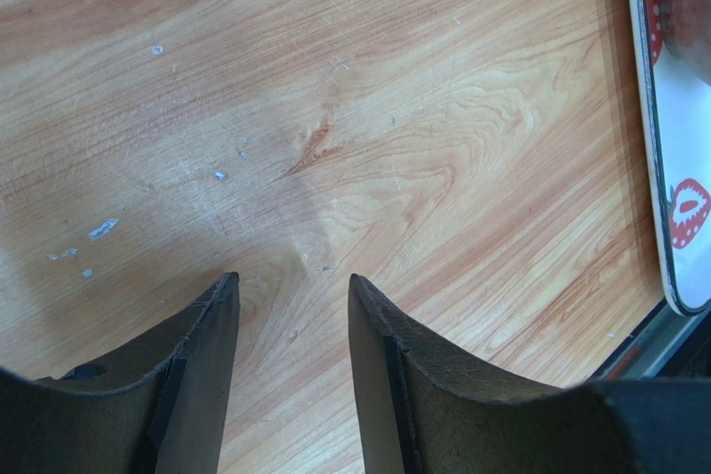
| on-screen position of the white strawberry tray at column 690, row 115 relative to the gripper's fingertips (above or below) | above |
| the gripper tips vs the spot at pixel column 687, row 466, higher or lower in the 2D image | higher |
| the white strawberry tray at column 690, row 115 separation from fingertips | 30 centimetres |
